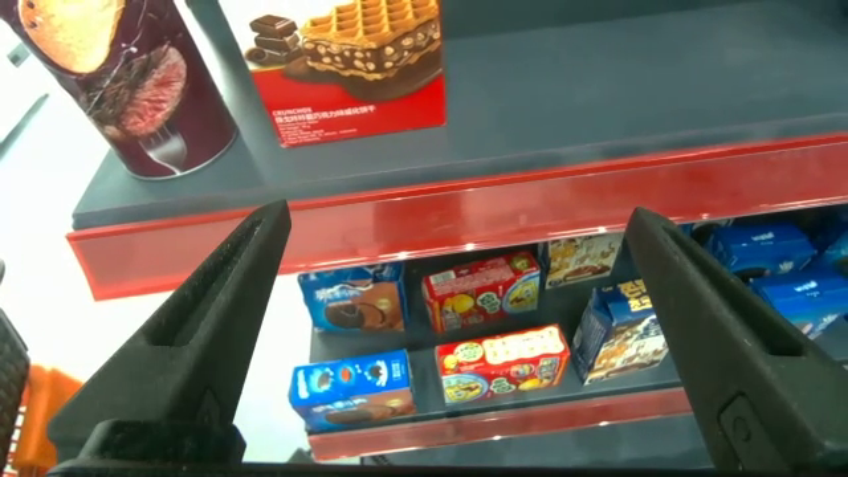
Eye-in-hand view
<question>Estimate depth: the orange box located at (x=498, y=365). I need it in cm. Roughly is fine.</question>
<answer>The camera is 45 centimeters from the orange box located at (x=498, y=365).</answer>
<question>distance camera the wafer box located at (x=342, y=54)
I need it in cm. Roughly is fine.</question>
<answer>Somewhere near 19 centimeters.</answer>
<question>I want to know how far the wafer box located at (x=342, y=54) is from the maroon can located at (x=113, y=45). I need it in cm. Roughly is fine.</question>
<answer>Just about 9 centimeters.</answer>
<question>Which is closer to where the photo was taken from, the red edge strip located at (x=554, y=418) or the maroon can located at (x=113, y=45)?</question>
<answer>The nearer one is the maroon can.</answer>
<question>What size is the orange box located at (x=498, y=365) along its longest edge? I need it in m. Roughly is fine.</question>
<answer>around 0.13 meters</answer>
